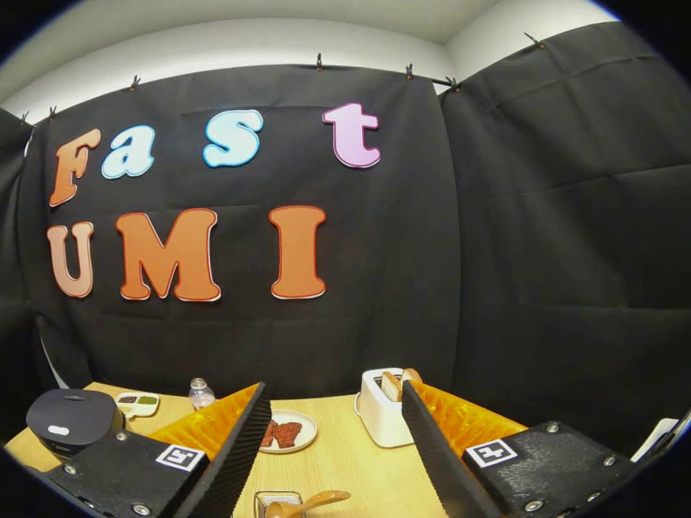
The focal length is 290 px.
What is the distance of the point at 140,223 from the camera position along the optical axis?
0.70m

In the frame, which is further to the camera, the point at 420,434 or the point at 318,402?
the point at 318,402

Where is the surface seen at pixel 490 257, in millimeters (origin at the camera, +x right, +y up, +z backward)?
(457, 6, -795)

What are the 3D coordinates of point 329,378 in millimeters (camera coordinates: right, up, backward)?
(-50, -455, -857)

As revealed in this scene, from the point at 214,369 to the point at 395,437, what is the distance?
61.2 centimetres

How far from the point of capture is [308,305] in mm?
836

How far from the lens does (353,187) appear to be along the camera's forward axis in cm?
85.4

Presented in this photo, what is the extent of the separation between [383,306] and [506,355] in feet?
1.44

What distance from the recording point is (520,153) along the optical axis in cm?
66.9

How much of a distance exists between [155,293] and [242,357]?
14.42 inches

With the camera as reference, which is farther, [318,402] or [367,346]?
[367,346]

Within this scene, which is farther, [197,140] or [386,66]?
[386,66]

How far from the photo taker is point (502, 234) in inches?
29.65

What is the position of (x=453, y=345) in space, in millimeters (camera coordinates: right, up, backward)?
(402, -362, -936)

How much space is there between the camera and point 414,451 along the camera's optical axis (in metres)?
0.47

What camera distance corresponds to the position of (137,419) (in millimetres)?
515

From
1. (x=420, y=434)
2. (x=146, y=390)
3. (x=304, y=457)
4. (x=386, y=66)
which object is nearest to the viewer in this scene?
(x=420, y=434)

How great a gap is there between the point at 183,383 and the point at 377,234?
2.868 ft

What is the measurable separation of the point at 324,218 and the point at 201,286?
0.44 metres

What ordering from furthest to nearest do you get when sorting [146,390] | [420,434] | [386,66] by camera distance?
[386,66]
[146,390]
[420,434]

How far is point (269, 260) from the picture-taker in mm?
807

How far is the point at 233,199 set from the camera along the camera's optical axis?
2.539 feet

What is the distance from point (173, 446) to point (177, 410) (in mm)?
849
